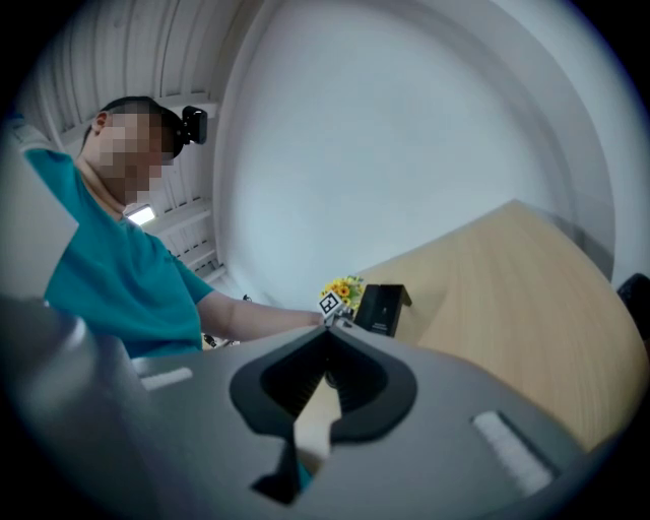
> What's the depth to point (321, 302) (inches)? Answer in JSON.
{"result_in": 17.1}
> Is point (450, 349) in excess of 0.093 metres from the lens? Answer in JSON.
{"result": true}
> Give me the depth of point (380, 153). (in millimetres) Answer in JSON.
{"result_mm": 588}
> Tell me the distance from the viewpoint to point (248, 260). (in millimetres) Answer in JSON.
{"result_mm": 2266}
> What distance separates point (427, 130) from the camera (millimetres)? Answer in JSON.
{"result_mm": 433}
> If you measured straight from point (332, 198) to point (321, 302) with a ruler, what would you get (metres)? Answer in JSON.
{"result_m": 0.623}
